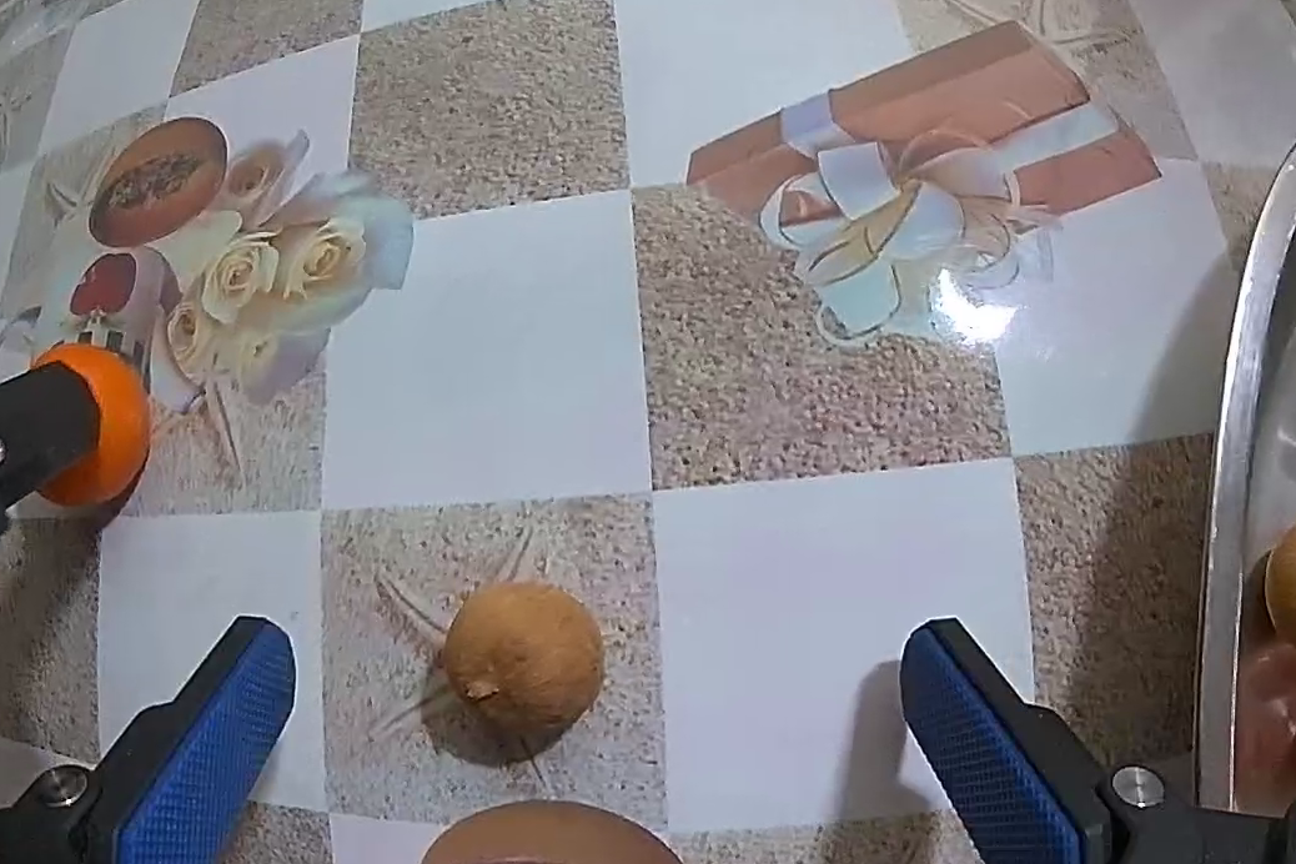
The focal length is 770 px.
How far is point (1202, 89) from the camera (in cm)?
12.9
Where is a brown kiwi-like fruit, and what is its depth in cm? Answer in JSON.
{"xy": [522, 648], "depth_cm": 11.1}
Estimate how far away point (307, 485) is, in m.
0.149
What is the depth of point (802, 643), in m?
0.123
